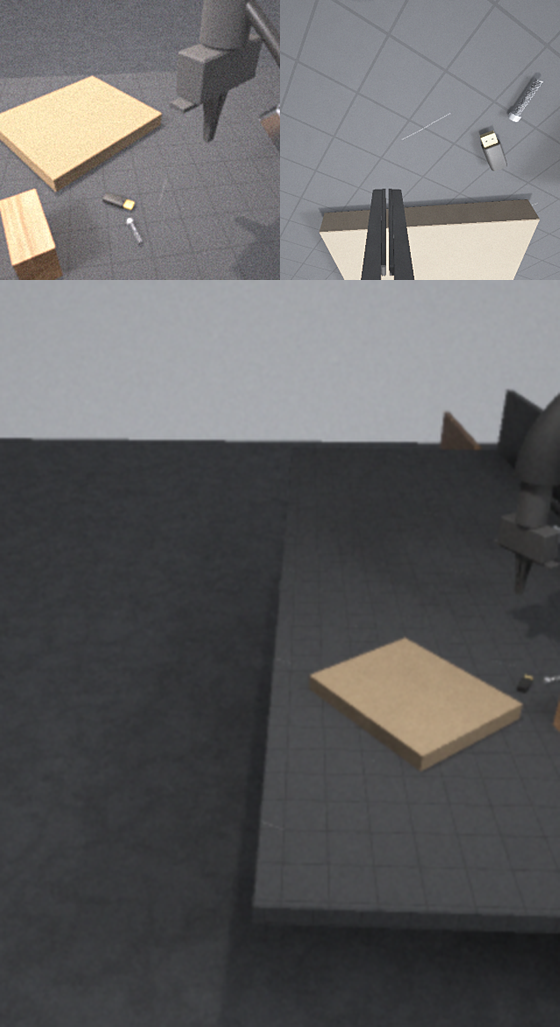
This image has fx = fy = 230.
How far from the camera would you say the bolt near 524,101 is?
19.4 cm

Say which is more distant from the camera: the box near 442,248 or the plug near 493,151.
The box

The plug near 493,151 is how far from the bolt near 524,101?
4.9 cm

